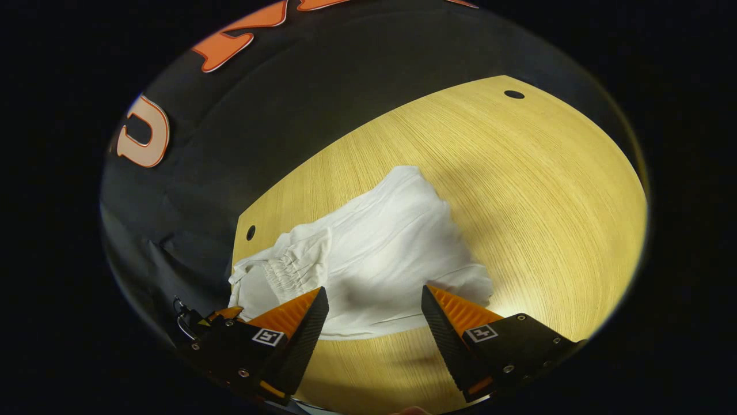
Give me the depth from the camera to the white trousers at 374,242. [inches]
8.5 in
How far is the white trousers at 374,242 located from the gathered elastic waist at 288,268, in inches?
5.0 in
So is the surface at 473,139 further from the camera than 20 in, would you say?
No
